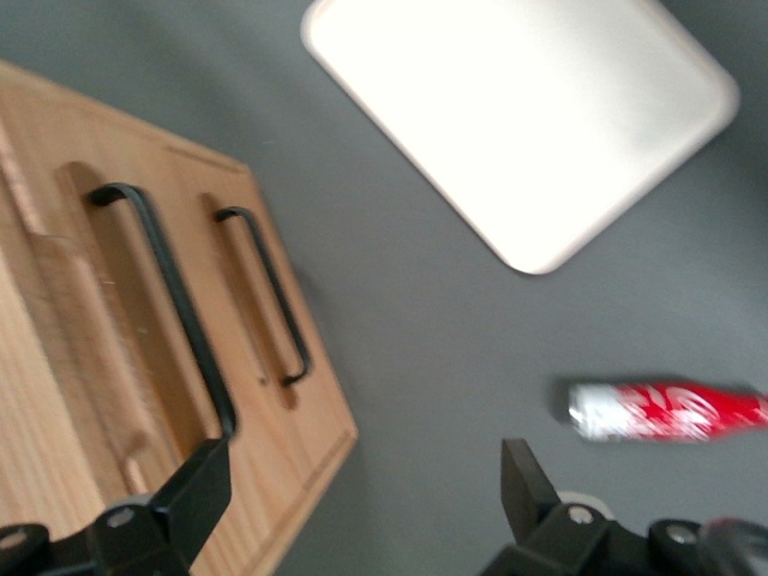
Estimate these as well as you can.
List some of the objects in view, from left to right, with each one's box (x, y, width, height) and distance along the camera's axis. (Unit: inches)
1. wooden drawer box: [0, 64, 356, 511], 9.2 in
2. white tray: [302, 0, 436, 274], 19.0 in
3. red bottle: [569, 380, 199, 62], 17.4 in

